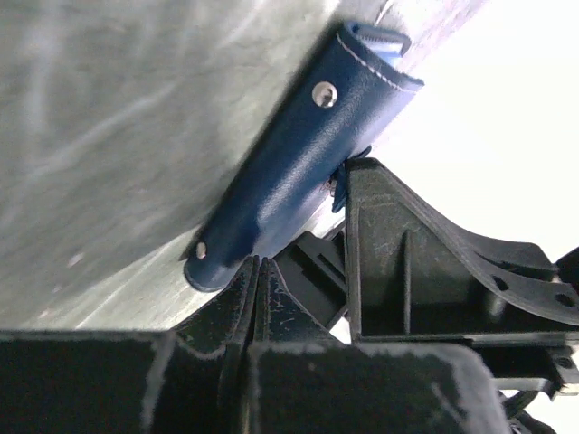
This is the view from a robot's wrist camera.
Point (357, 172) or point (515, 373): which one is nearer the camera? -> Pretty sure it's point (357, 172).
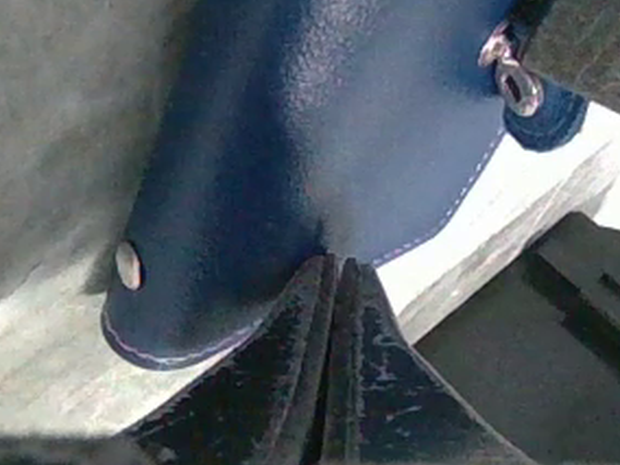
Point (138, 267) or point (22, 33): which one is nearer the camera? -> Pretty sure it's point (22, 33).
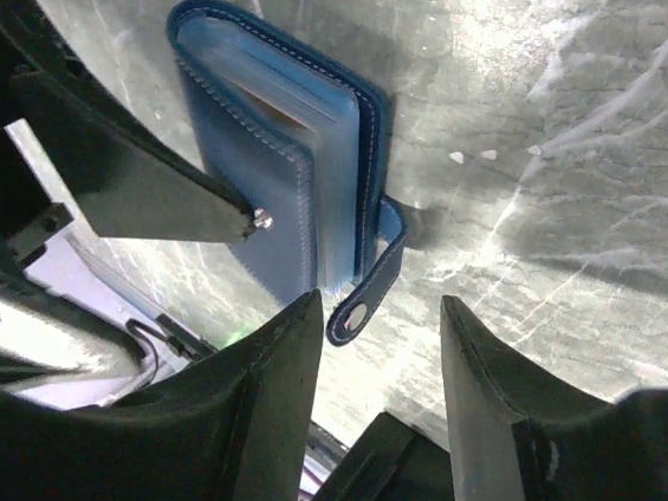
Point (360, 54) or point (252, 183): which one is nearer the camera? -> Pretty sure it's point (360, 54).
